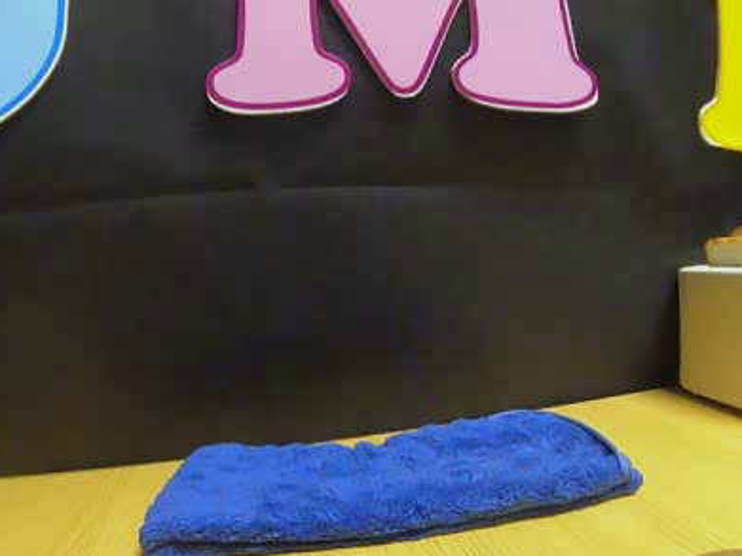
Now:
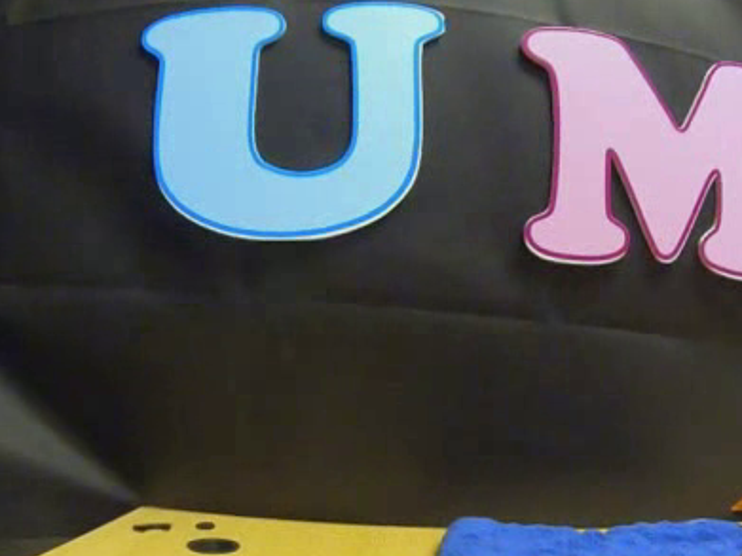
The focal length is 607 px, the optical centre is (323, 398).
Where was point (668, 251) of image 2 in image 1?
[408, 83]
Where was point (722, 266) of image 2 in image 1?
[487, 95]
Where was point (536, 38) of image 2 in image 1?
out of view
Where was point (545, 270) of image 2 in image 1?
[244, 128]
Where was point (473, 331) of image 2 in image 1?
[161, 218]
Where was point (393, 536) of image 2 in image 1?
[128, 480]
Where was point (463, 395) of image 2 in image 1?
[167, 299]
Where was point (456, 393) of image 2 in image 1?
[157, 298]
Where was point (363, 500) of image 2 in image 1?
[88, 443]
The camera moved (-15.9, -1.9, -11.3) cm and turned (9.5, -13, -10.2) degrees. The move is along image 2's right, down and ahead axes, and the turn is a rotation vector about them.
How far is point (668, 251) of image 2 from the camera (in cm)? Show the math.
Match in image 1: (408, 83)
Lens distortion: too large to triangulate
Estimated depth ≈ 59.1 cm
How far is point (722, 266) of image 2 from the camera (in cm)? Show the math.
Match in image 1: (487, 95)
Lens distortion: too large to triangulate
Estimated depth ≈ 58.5 cm
